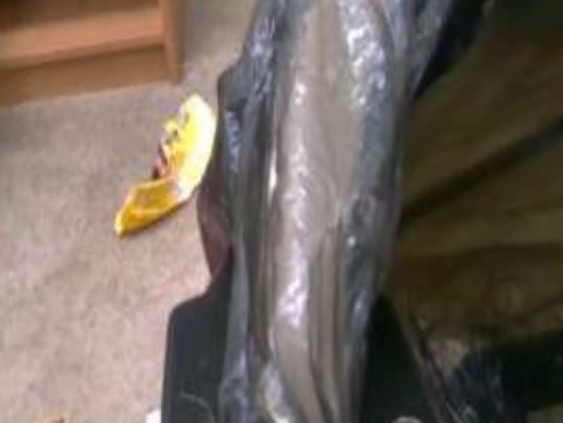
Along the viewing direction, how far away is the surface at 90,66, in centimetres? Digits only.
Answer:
115.7
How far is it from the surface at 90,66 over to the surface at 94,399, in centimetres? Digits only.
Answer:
54.3
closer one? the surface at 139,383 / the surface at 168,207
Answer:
surface at 139,383
